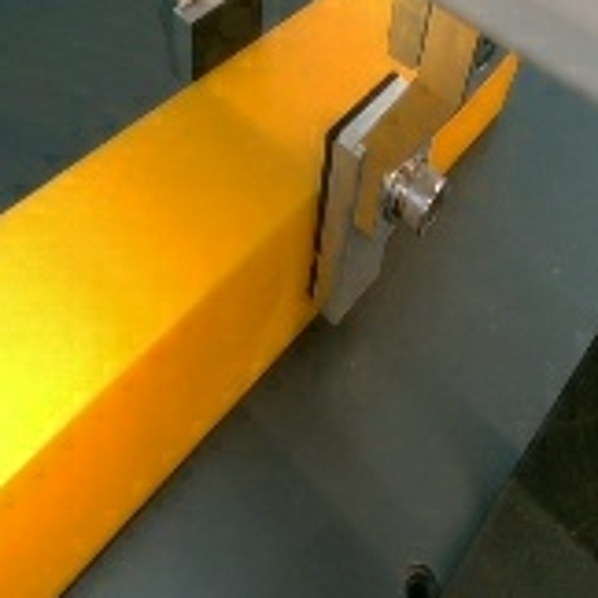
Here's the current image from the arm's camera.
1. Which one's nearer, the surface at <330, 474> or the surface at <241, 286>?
The surface at <241, 286>.
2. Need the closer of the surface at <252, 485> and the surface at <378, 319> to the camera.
The surface at <252, 485>.
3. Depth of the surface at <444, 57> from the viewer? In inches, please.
4.0in.
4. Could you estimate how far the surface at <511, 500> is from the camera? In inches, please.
4.9in.
